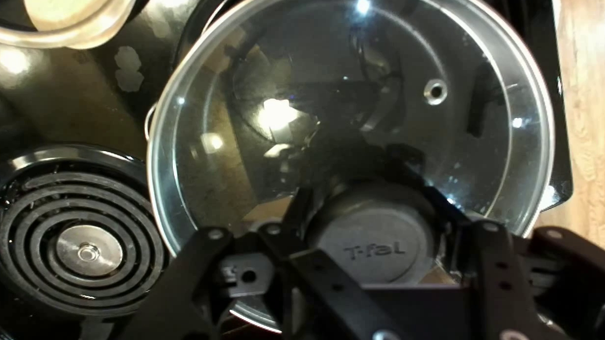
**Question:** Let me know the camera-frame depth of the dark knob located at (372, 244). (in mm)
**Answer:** 144

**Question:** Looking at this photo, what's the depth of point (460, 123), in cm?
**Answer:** 18.7

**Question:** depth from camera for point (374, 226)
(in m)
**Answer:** 0.142

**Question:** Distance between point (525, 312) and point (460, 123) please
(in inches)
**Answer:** 5.1

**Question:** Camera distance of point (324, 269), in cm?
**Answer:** 9.3

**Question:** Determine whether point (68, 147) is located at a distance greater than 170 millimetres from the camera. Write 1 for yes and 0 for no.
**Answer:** 1

